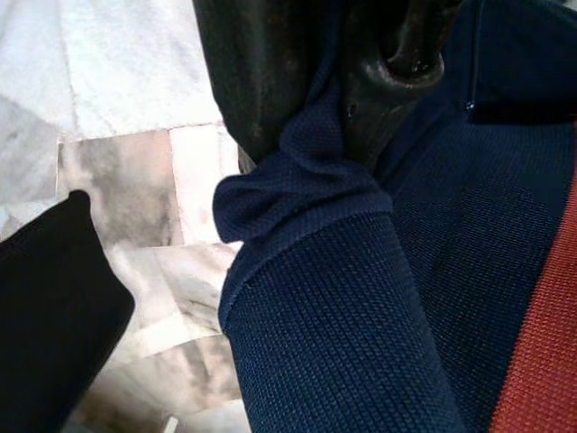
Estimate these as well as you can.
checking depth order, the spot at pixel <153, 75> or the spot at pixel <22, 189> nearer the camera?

spot at pixel <153, 75>

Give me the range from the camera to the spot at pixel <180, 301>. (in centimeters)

102.8

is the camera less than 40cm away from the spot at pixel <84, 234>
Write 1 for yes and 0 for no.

0

